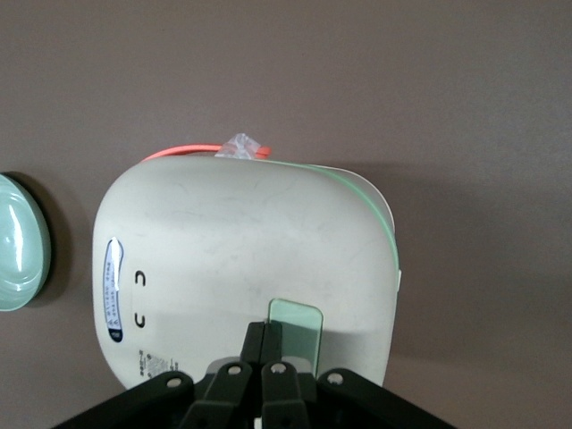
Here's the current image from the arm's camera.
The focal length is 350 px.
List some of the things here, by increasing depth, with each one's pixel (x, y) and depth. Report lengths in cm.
1. white plastic container: [189, 252]; 15.9 cm
2. light green bowl: [25, 248]; 46.3 cm

